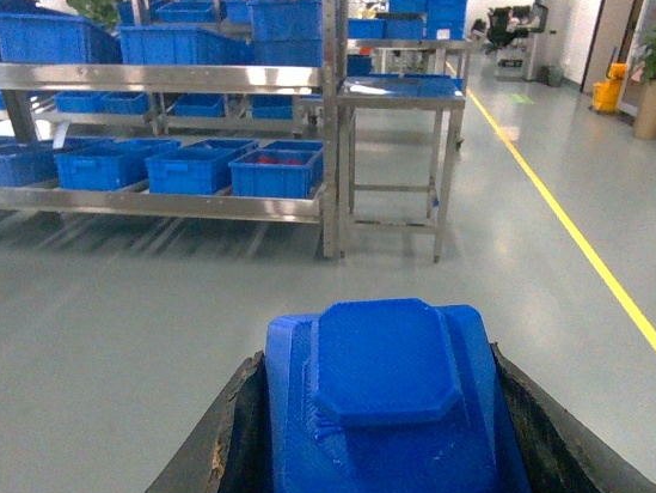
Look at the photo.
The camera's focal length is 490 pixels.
the spot at column 325, row 144 z distance from camera (cm): 209.8
the spot at column 363, row 411 z distance from camera (cm): 6.9
the spot at column 330, row 226 z distance from camera (cm): 228.8
the spot at column 344, row 334 z distance from camera (cm): 8.0
the spot at column 332, row 184 z distance from camera (cm): 220.9
the spot at column 630, row 474 z distance from camera (cm): 6.4
